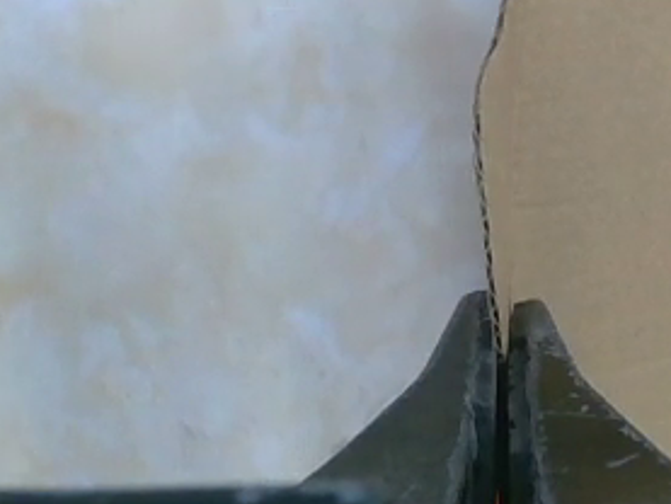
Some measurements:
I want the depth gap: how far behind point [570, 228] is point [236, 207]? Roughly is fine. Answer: 15 cm
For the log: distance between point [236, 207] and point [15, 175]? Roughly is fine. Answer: 7 cm
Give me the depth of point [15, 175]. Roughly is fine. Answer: 32 cm
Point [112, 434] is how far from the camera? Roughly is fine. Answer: 31 cm
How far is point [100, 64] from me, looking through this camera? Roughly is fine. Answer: 33 cm
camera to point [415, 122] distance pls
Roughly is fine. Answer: 34 cm
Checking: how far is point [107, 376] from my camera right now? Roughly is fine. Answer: 32 cm
